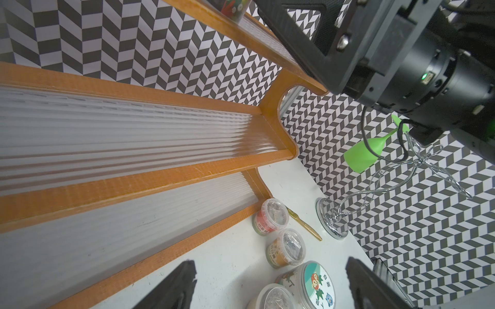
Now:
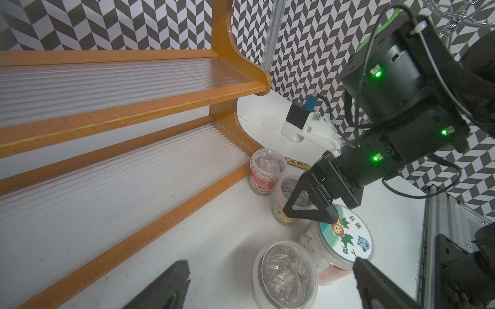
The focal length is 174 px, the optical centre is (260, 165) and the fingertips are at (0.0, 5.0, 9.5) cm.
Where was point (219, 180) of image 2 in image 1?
[234, 214]
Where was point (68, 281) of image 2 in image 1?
[111, 281]
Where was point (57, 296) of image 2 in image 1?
[102, 293]
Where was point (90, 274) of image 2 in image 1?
[129, 278]
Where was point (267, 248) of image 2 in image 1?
[268, 290]
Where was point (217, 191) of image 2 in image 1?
[230, 223]
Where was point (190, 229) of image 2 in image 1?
[204, 252]
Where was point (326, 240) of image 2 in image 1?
[306, 290]
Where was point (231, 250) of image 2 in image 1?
[231, 279]
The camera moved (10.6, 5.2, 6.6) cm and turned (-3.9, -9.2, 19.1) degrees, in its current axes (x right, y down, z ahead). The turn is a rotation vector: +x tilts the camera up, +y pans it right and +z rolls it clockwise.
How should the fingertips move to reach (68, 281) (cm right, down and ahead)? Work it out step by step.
In image 1: (111, 281)
Lens distortion: small
Corrected for the turn = (111, 281) rotated by (3.9, 9.2, -19.1) degrees = (195, 287)
Disparity in x = 195 − 68 = 127 px
Pixels from centre = 195 − 260 = -65 px
Depth = (focal length × move right − pixels from centre × move ahead) / disparity = (174 × 10.6 − (-65) × 6.6) / 127 = (1844.4 − (-429)) / 127 = 2273.4 / 127 = 17.9 cm
Right of the camera ≈ -20.1 cm
Down from the camera ≈ 11.2 cm
Offset = (right, down, depth) − fingertips = (-20.1, 11.2, 17.9) − (0.0, 5.0, 9.5) = (-20.1, 6.2, 8.4) cm
Between the fingers? no
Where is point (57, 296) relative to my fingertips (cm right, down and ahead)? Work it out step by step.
In image 1: (102, 293)
Lens distortion: small
Corrected for the turn = (102, 293) rotated by (3.9, 9.2, -19.1) degrees = (192, 298)
Disparity in x = 192 − 57 = 135 px
Pixels from centre = 192 − 260 = -68 px
Depth = (focal length × move right − pixels from centre × move ahead) / disparity = (174 × 10.6 − (-68) × 6.6) / 135 = (1844.4 − (-448.8)) / 135 = 2293.2 / 135 = 17.0 cm
Right of the camera ≈ -20.2 cm
Down from the camera ≈ 12.0 cm
Offset = (right, down, depth) − fingertips = (-20.2, 12.0, 17.0) − (0.0, 5.0, 9.5) = (-20.2, 7.0, 7.5) cm
Between the fingers? no
